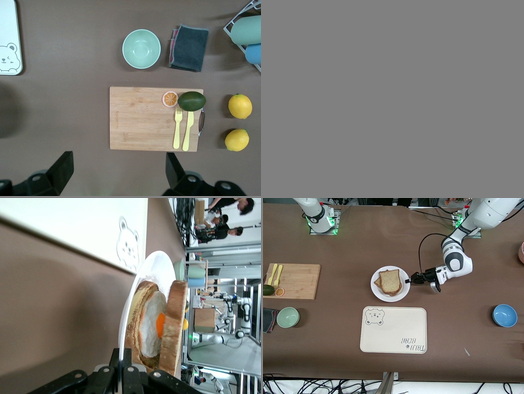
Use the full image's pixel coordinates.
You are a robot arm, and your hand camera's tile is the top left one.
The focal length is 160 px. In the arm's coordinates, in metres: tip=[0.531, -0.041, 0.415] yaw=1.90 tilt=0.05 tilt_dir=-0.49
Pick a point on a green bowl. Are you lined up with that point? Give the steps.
Green bowl: at (141, 48)
Going straight down, the gripper lands at: (131, 98)
Error right in the picture ≈ 0.034 m
Error up in the picture ≈ 0.170 m
Picture right, in the arm's axes = (cos(yaw), sin(yaw)) = (cos(1.90), sin(1.90)) = (-0.323, 0.946)
Picture up, in the arm's axes = (-sin(yaw), cos(yaw)) = (-0.946, -0.323)
Move = error right × picture right + error up × picture up = 0.034 × (-0.323, 0.946) + 0.170 × (-0.946, -0.323) = (-0.172, -0.023) m
New position = tip + move = (0.531, -0.041) + (-0.172, -0.023) = (0.359, -0.064) m
Distance to move = √((-0.172)² + (-0.023)²) = 0.174 m
Lined up (within 0.02 m)? 0.174 ≥ 0.02, so no
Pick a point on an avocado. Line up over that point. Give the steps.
Avocado: at (192, 101)
Going straight down, the gripper lands at: (131, 98)
Error right in the picture ≈ 0.194 m
Error up in the picture ≈ -0.002 m
Picture right, in the arm's axes = (cos(yaw), sin(yaw)) = (cos(1.90), sin(1.90)) = (-0.323, 0.946)
Picture up, in the arm's axes = (-sin(yaw), cos(yaw)) = (-0.946, -0.323)
Move = error right × picture right + error up × picture up = 0.194 × (-0.323, 0.946) + (-0.002) × (-0.946, -0.323) = (-0.061, 0.184) m
New position = tip + move = (0.531, -0.041) + (-0.061, 0.184) = (0.470, 0.143) m
Distance to move = √((-0.061)² + 0.184²) = 0.194 m
Lined up to begin with (within 0.02 m)? 0.194 ≥ 0.02, so no
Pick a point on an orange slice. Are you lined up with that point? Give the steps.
Orange slice: at (170, 98)
Going straight down, the gripper lands at: (131, 98)
Error right in the picture ≈ 0.137 m
Error up in the picture ≈ -0.002 m
Picture right, in the arm's axes = (cos(yaw), sin(yaw)) = (cos(1.90), sin(1.90)) = (-0.323, 0.946)
Picture up, in the arm's axes = (-sin(yaw), cos(yaw)) = (-0.946, -0.323)
Move = error right × picture right + error up × picture up = 0.137 × (-0.323, 0.946) + (-0.002) × (-0.946, -0.323) = (-0.042, 0.130) m
New position = tip + move = (0.531, -0.041) + (-0.042, 0.130) = (0.489, 0.089) m
Distance to move = √((-0.042)² + 0.130²) = 0.137 m
Lined up (within 0.02 m)? 0.137 ≥ 0.02, so no
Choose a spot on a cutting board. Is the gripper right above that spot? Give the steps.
Cutting board: at (155, 118)
Going straight down, the gripper lands at: (131, 98)
Error right in the picture ≈ 0.086 m
Error up in the picture ≈ -0.077 m
Picture right, in the arm's axes = (cos(yaw), sin(yaw)) = (cos(1.90), sin(1.90)) = (-0.323, 0.946)
Picture up, in the arm's axes = (-sin(yaw), cos(yaw)) = (-0.946, -0.323)
Move = error right × picture right + error up × picture up = 0.086 × (-0.323, 0.946) + (-0.077) × (-0.946, -0.323) = (0.045, 0.106) m
New position = tip + move = (0.531, -0.041) + (0.045, 0.106) = (0.576, 0.065) m
Distance to move = √(0.045² + 0.106²) = 0.115 m
Lined up (within 0.02 m)? 0.115 ≥ 0.02, so no
